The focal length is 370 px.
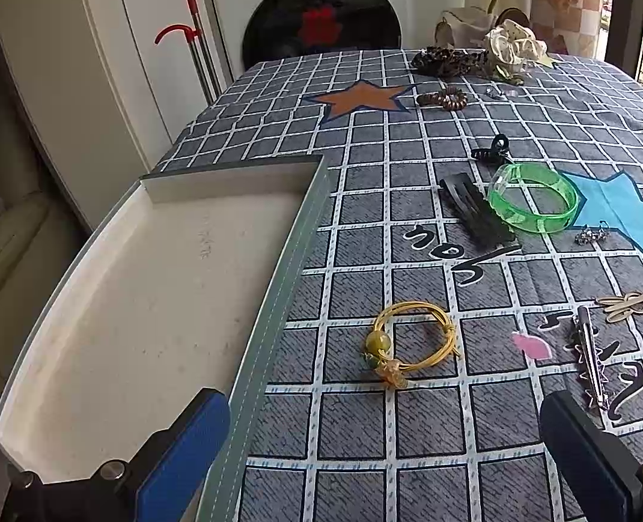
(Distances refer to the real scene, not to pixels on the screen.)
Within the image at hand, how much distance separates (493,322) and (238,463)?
0.526 ft

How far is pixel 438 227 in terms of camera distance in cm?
26.0

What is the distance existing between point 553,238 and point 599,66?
1.913 feet

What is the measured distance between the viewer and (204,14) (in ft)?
2.855

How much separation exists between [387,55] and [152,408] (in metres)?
0.643

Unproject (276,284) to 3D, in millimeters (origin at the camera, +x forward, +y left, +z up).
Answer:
(210, 26, -13)

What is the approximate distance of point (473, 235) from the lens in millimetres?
247

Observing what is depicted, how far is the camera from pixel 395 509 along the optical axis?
139mm

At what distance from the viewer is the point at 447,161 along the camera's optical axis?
317 mm

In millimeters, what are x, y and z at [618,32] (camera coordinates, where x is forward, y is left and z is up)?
(632, -778, 671)

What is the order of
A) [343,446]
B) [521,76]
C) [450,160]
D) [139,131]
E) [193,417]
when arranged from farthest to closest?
[139,131] → [521,76] → [450,160] → [343,446] → [193,417]

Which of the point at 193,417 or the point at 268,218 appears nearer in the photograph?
the point at 193,417

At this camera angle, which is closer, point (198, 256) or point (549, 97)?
point (198, 256)

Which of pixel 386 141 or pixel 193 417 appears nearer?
pixel 193 417

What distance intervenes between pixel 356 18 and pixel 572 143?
892mm

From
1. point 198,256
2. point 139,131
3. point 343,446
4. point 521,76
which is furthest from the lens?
point 139,131

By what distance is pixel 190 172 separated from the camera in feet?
1.105

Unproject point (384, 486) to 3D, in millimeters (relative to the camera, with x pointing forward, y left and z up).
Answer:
(148, -26, -105)

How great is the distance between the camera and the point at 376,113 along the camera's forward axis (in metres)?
0.412

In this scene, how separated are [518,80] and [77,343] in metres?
0.605

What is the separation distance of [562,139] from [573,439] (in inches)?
14.33

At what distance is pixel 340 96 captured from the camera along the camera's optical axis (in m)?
0.472

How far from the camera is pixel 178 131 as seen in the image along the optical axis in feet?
3.733
